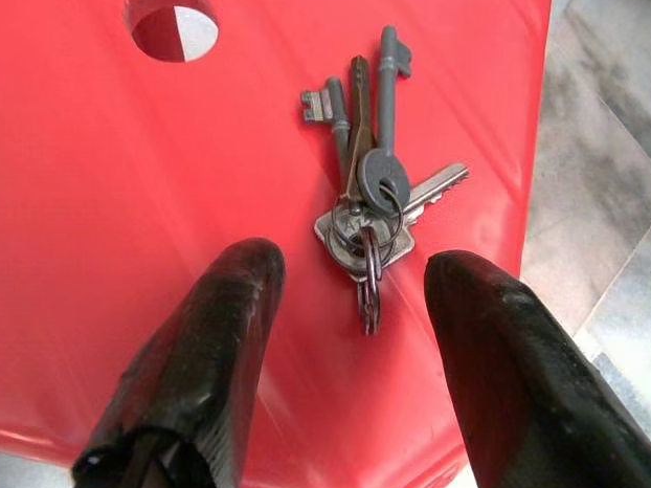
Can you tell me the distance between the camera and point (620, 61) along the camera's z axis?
29.23 inches

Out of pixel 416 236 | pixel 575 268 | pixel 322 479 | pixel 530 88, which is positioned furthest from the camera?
pixel 575 268

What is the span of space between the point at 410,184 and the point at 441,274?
0.039 m

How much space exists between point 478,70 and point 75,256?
0.468 feet

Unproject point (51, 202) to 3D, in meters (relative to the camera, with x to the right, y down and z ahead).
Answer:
(-0.075, -0.011, 0.113)

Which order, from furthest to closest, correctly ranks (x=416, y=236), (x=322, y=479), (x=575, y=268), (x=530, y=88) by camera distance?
(x=575, y=268), (x=530, y=88), (x=416, y=236), (x=322, y=479)

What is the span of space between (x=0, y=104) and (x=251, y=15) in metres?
0.079

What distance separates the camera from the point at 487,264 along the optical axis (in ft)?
0.297

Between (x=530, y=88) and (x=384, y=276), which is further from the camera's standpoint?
(x=530, y=88)

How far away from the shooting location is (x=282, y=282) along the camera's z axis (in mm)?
106

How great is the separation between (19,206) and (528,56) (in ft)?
0.573

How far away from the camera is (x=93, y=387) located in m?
0.102

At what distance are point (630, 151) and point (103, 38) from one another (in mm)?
816

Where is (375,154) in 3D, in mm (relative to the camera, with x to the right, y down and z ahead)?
(14, -26, 122)

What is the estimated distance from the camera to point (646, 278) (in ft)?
2.107

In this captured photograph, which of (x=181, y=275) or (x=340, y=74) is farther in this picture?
(x=340, y=74)

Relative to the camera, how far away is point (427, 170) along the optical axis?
0.439ft

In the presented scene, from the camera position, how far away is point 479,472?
2.88 inches

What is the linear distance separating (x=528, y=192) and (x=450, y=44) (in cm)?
5.9

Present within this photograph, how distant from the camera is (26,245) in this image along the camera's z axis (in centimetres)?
10.9

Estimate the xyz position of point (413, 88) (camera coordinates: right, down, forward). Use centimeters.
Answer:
(3.0, -5.3, 14.1)

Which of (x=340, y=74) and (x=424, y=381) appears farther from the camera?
(x=340, y=74)

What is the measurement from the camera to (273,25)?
0.137m
